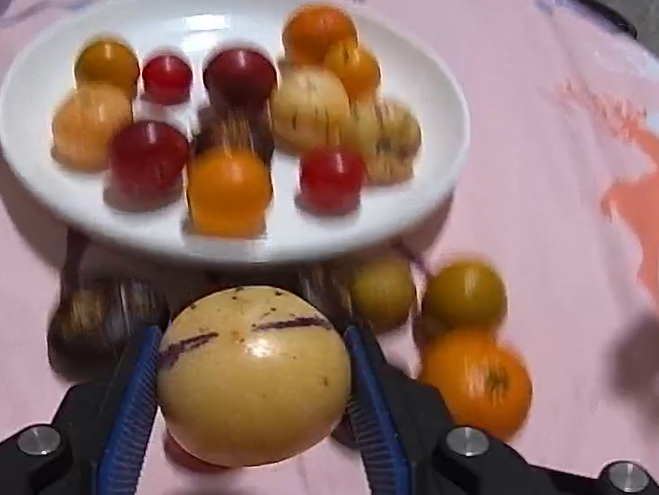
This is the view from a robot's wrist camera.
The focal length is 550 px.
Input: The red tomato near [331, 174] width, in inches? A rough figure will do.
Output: Best guess: 1 inch.
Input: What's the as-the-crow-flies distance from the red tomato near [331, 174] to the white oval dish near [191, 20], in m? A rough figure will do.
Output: Close to 0.19 meters.
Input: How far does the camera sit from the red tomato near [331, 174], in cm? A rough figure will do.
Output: Maybe 25 centimeters.
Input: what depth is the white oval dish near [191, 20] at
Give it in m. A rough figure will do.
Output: Roughly 0.38 meters.
